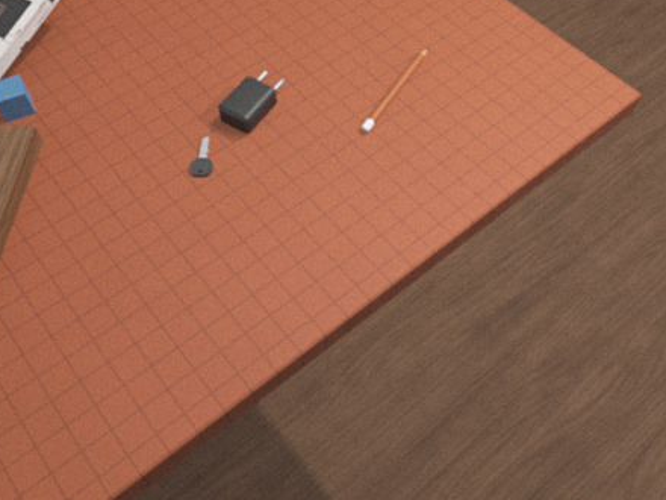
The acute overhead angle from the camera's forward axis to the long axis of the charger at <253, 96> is 34 degrees.
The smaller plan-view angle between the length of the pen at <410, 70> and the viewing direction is 33 degrees.
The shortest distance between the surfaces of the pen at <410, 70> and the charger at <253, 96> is 0.082 m.
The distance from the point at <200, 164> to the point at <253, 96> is 0.078 m.
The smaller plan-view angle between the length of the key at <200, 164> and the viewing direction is 4 degrees.
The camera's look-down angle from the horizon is 60 degrees.
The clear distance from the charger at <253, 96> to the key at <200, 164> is 0.020 m.
